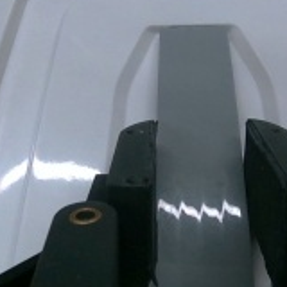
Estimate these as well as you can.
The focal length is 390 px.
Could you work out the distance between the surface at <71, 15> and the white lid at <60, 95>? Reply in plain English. roughly 1.5 in
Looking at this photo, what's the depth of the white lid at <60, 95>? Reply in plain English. I'd estimate 5.3 in.
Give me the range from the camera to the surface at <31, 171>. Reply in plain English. 4.8 in, roughly.
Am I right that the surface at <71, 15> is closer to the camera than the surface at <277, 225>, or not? no
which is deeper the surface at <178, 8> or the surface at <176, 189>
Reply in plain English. The surface at <178, 8> is further.
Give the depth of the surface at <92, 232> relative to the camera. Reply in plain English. Roughly 2.6 in from the viewpoint.
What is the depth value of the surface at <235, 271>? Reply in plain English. 3.3 in from the camera.
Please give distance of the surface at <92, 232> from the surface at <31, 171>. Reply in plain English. Estimated: 2.5 in.
